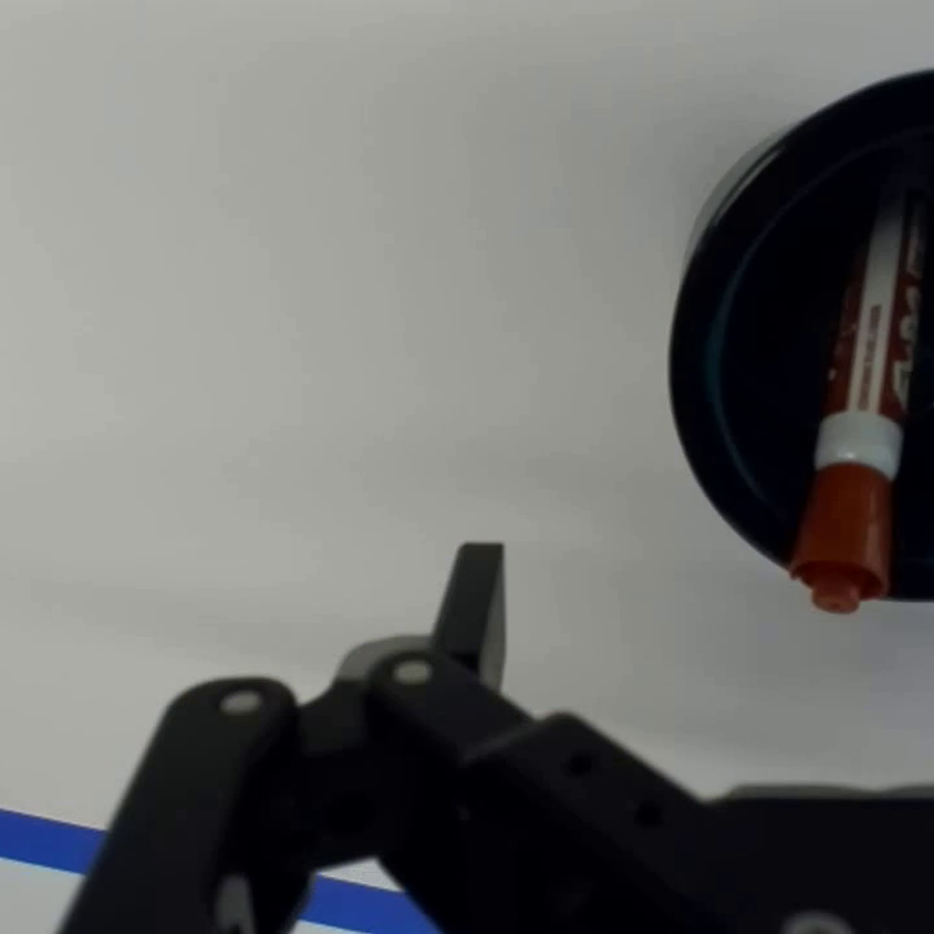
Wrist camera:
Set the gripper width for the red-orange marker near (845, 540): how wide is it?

0.016 meters

